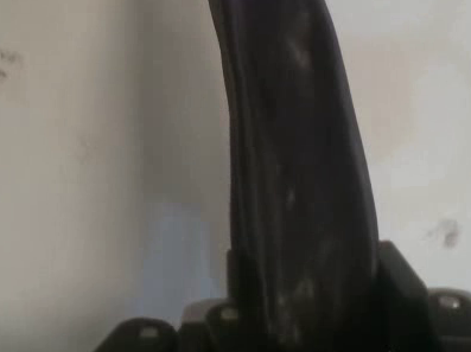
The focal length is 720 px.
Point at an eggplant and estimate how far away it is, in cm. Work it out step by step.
Pixel: (304, 217)
Edges: (230, 143), (358, 130)
Apparent size = √((358 - 230)² + (143 - 130)²) = 129 px
Real size ≈ 3.1 cm
Distance = focal length × real size / apparent size = 720 × 3.1 / 129 = 17.3 cm
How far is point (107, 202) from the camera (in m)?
0.26
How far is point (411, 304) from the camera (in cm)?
14.4
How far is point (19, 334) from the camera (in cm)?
25.0
